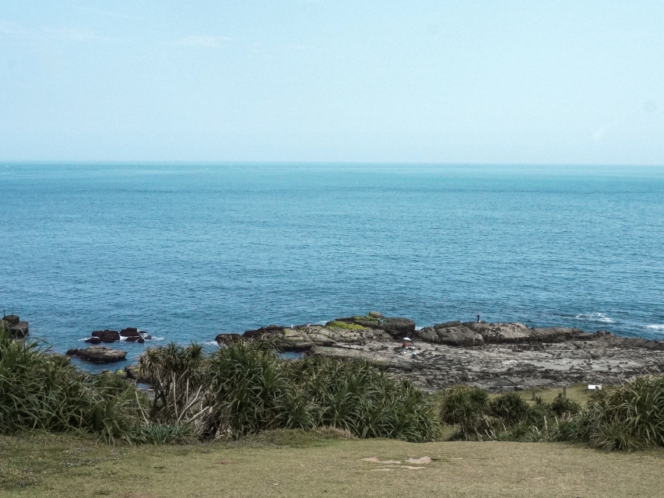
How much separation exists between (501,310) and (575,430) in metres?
39.6

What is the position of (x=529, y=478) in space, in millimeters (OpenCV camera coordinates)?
(2220, 2581, 8782)

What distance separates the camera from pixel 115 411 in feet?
38.8

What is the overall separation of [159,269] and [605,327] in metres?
38.4

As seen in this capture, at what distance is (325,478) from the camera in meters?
8.83

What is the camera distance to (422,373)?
34996 mm

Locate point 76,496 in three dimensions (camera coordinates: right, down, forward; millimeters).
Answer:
(-2439, 2388, 7915)

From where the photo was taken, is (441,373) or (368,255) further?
(368,255)

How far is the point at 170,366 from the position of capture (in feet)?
45.3

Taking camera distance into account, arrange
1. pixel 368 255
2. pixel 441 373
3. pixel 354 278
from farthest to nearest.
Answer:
1. pixel 368 255
2. pixel 354 278
3. pixel 441 373

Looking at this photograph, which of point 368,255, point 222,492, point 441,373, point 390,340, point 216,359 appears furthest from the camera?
point 368,255

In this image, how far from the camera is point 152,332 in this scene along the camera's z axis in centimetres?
4562

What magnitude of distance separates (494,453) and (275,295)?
46834mm

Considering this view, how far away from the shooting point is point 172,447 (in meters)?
10.7

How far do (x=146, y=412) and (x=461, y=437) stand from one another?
659 centimetres

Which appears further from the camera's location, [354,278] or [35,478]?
[354,278]

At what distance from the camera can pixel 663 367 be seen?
3462 centimetres

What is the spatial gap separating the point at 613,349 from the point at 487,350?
245 inches

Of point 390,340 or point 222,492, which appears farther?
point 390,340

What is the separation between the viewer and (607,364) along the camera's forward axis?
35.6m

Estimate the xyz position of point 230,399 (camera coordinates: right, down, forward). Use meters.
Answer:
(-1.63, 2.46, 13.18)

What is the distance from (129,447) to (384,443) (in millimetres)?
3621

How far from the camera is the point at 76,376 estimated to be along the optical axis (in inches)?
482
